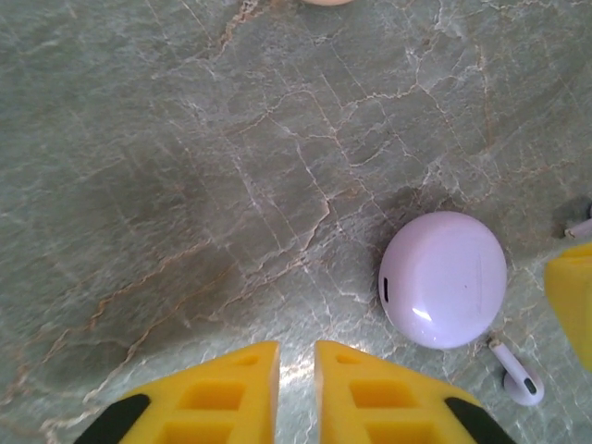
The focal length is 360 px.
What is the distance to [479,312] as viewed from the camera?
0.126 m

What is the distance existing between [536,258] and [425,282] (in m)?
0.081

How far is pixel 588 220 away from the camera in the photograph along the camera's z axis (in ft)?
0.543

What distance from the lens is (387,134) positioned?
0.133 metres

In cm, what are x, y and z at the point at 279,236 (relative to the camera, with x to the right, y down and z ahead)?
(-0.4, 0.4, 12.1)

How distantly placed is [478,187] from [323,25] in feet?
0.291

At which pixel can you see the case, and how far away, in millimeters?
(444, 277), 121 millimeters

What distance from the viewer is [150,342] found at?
0.110 m

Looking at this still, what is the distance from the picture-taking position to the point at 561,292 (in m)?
0.132

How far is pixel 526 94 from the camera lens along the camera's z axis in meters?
0.155

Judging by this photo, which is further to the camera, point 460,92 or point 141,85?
point 460,92

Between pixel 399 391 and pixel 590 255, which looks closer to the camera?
pixel 399 391

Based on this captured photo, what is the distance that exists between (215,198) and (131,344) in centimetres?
5.0

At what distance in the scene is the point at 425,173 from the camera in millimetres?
140

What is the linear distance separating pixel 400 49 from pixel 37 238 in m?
0.132

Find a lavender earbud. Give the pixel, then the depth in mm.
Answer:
(516, 375), 150 mm

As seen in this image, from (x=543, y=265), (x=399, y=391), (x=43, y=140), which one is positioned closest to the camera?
(x=399, y=391)

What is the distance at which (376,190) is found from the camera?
133mm

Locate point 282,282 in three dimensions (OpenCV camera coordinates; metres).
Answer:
(-0.003, 0.020, 0.123)
